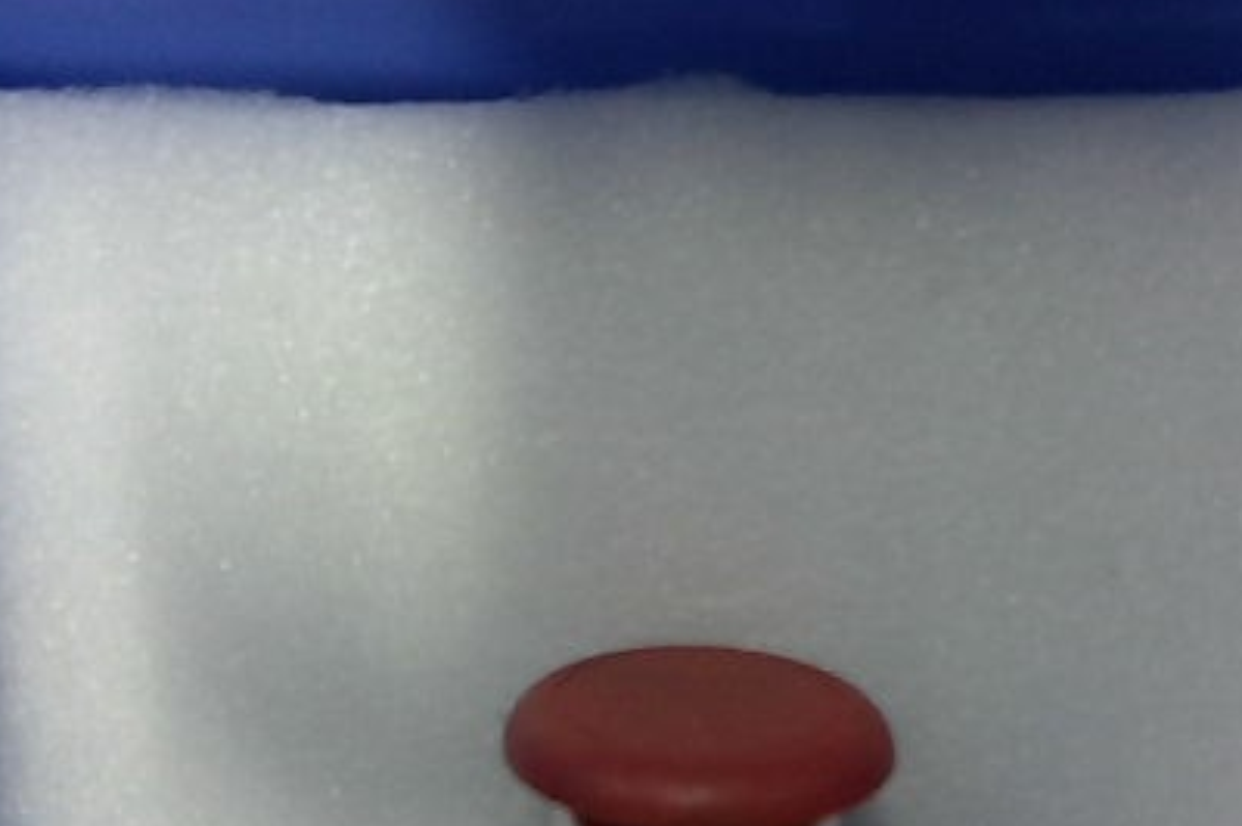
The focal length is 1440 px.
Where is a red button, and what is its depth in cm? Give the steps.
Pixel: (684, 756)
Edges: (507, 756), (892, 756)
Size in the image = 892 - 507 = 385 px
Physical size ~ 4.0 cm
Distance from the camera = focal length * physical size / size in the image = 1440 * 4.0 / 385 = 15.0 cm
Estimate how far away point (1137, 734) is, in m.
0.172
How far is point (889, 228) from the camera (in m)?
0.165
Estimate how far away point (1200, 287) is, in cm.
16.7
